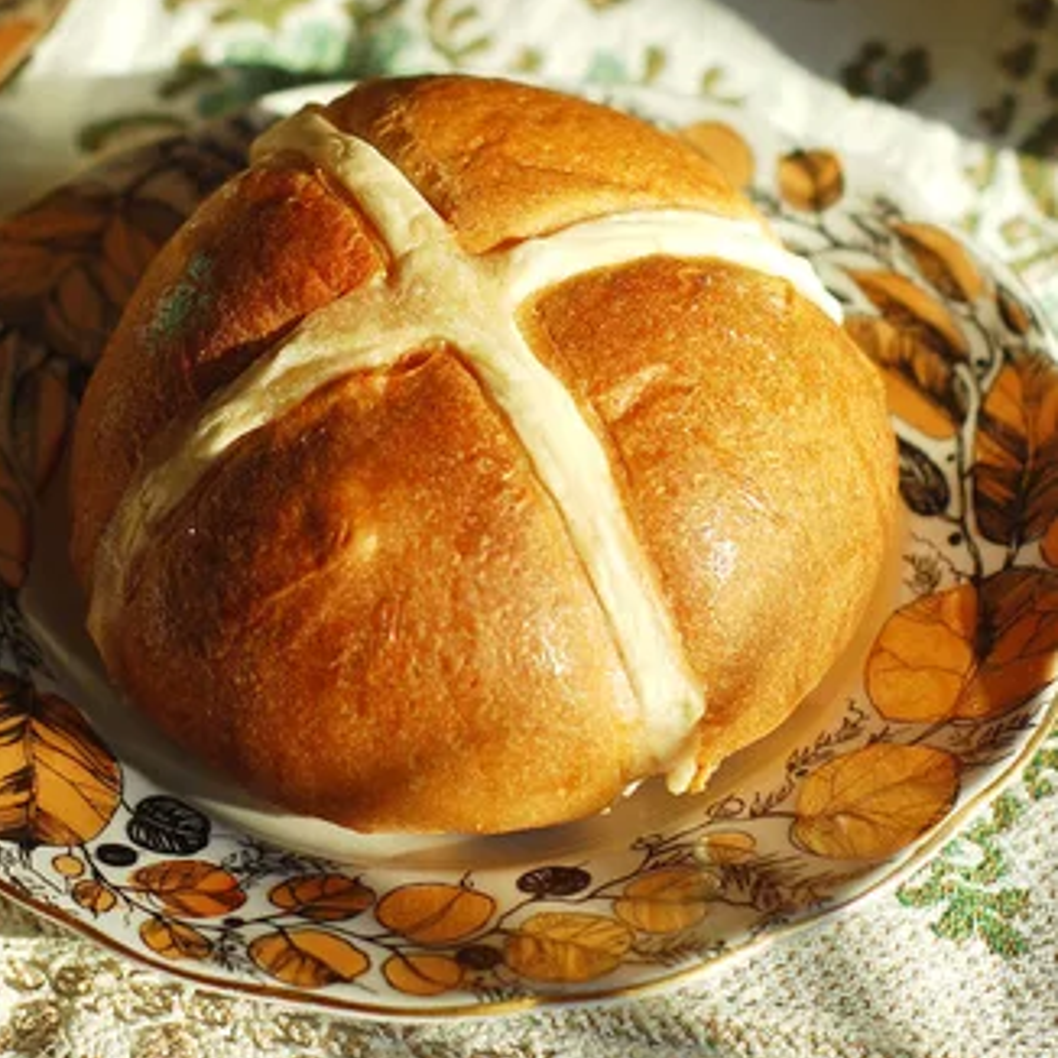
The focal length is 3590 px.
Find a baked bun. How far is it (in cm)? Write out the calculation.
Location: (475, 468)
Edges: (73, 507), (890, 430)
Span in the image = √((890 - 73)² + (507 - 430)²) = 821 px
Physical span ≈ 9.5 cm
Distance from the camera = focal length × physical span / span in the image = 3590 × 9.5 / 821 = 41.5 cm
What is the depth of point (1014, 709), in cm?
42.2
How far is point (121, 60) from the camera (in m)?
0.554
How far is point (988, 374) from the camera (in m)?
0.465
